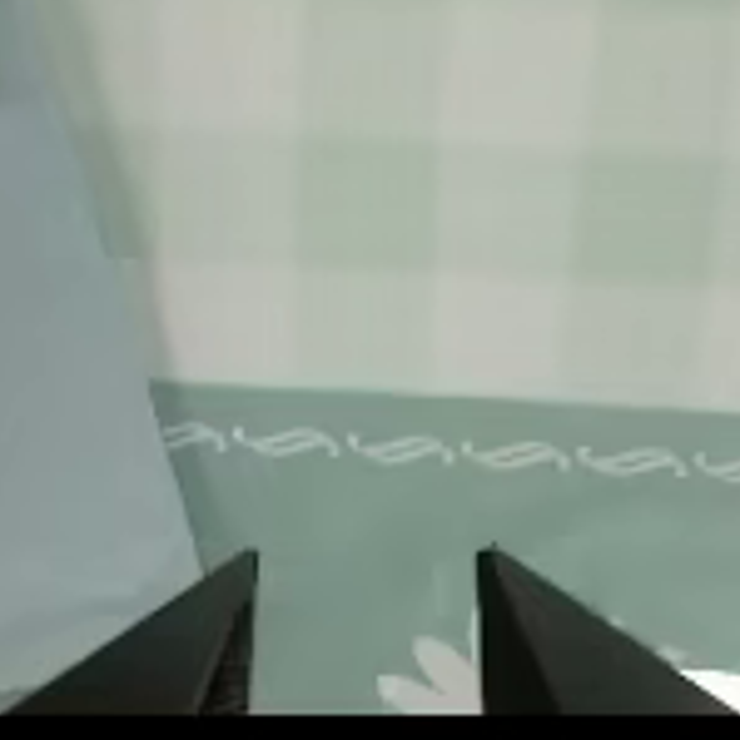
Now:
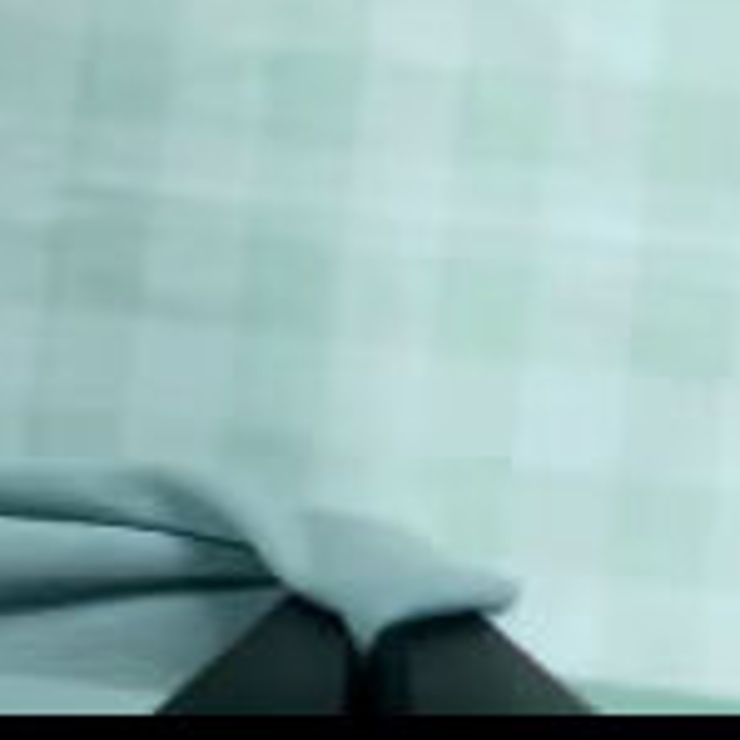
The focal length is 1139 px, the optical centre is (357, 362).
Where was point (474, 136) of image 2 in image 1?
out of view
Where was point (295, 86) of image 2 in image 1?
out of view
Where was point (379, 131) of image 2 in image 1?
out of view
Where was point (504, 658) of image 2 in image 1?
on the gripper
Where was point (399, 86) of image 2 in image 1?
out of view
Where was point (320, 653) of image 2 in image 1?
on the gripper
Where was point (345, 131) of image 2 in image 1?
out of view
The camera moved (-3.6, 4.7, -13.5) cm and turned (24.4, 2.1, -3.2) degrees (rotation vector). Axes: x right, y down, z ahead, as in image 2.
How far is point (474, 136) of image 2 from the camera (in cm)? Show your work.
In image 1: out of view, so can't triangulate
Estimated depth: about 42.1 cm
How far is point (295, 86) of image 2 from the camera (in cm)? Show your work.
In image 1: out of view, so can't triangulate
Estimated depth: about 42.2 cm
